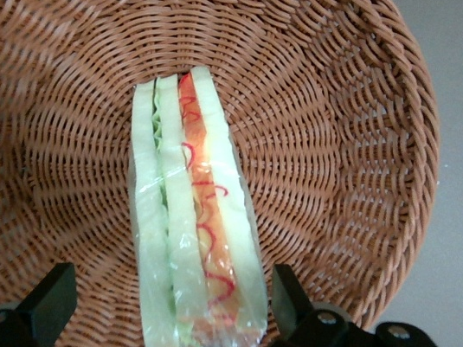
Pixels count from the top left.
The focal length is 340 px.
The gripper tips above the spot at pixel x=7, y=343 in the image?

yes

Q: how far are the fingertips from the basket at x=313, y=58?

roughly 6.4 inches

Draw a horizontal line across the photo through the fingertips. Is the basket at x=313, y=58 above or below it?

above

